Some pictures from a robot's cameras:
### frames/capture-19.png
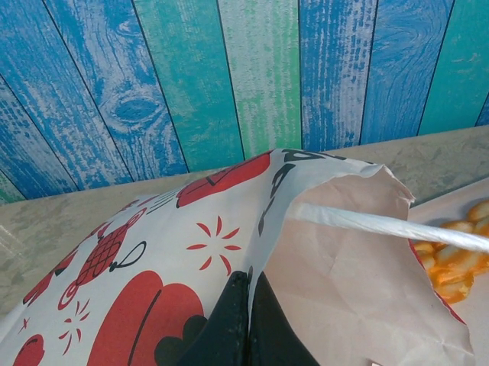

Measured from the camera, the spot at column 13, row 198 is 19.7 inches away.
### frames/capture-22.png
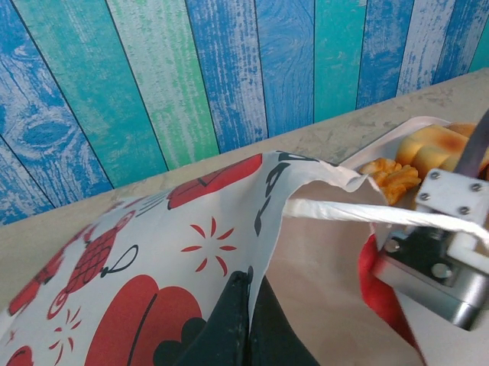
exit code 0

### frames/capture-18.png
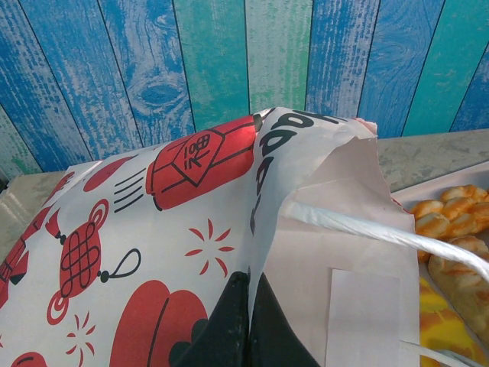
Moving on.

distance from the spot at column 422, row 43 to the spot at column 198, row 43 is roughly 13.5 inches
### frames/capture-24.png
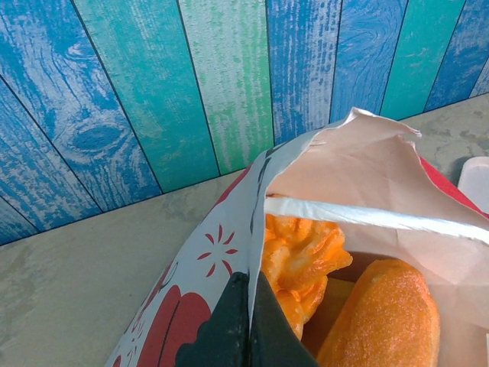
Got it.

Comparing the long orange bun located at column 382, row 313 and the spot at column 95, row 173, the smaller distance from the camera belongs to the long orange bun located at column 382, row 313.
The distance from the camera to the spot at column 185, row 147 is 16.8 inches.
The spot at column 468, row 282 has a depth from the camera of 6.7 inches.
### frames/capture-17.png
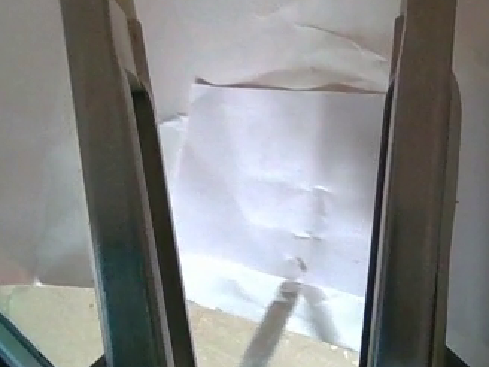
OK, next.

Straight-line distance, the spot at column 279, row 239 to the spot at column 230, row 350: 2.3 inches.
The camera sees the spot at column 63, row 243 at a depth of 11.2 inches.
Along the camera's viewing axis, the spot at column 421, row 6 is 3.4 inches out.
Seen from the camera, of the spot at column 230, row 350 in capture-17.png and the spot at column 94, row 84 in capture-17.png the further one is the spot at column 230, row 350 in capture-17.png.
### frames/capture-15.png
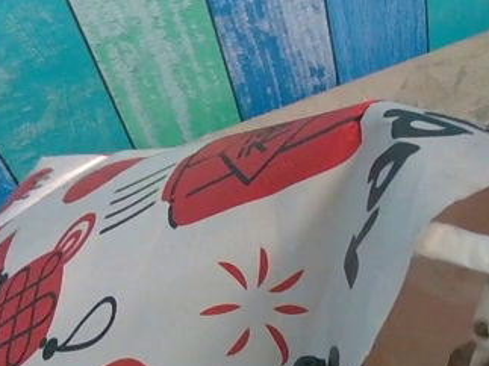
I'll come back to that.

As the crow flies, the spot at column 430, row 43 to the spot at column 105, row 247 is 17.9 inches.
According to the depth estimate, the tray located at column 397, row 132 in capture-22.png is 18.8 inches from the camera.
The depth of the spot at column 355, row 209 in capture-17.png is 7.4 inches.
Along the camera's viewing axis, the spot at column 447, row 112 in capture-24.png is 19.7 inches out.
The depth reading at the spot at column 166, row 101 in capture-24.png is 14.5 inches.
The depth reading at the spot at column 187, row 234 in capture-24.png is 15.7 inches.
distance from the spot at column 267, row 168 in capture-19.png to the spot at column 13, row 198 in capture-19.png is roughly 21.6 inches
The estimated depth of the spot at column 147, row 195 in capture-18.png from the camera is 5.8 inches.
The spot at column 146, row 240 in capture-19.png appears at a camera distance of 5.7 inches.
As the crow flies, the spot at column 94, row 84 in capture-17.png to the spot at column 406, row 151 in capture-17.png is 1.8 inches.
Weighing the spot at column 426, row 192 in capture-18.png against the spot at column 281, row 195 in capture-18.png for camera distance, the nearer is the spot at column 281, row 195 in capture-18.png.
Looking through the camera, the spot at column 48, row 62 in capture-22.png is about 14.5 inches away.
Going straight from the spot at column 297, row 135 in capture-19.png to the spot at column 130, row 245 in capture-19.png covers 14.3 inches.
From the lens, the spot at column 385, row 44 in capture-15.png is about 20.7 inches away.
